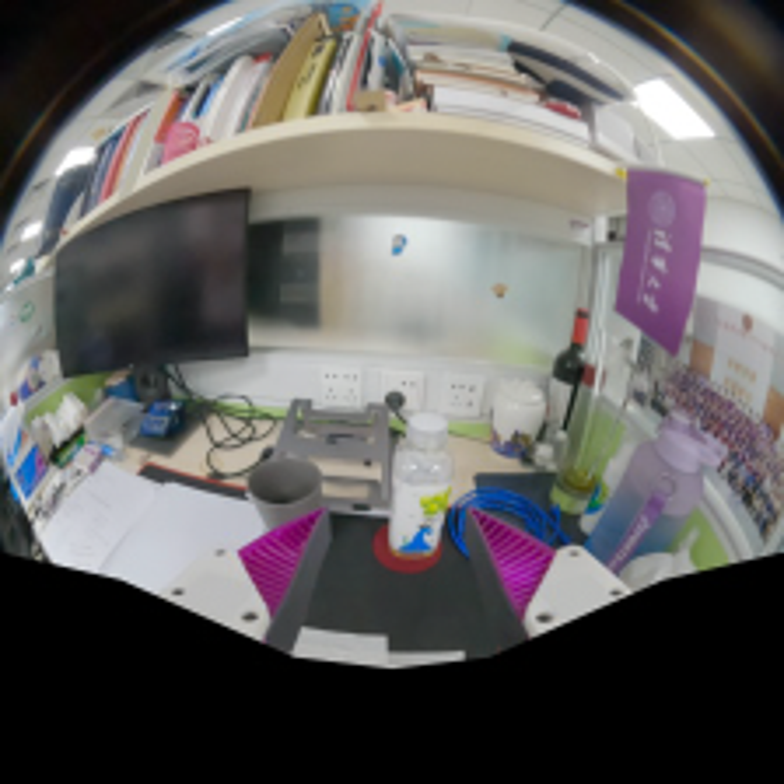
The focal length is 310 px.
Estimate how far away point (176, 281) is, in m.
0.435
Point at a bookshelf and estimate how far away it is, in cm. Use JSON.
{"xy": [334, 148], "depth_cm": 28.7}
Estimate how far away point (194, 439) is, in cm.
53.5
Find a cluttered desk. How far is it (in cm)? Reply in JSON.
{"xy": [159, 519], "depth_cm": 31.8}
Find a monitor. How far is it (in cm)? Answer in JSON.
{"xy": [155, 281], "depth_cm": 42.0}
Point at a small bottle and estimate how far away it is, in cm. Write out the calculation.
Location: (421, 491)
Edge pixels: (392, 484), (448, 488)
Apparent span = √((448 - 392)² + (488 - 484)²) = 56 px
True span ≈ 5.2 cm
Depth = focal length × true span / apparent span = 310 × 5.2 / 56 = 28.8 cm
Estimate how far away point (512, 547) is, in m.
0.100
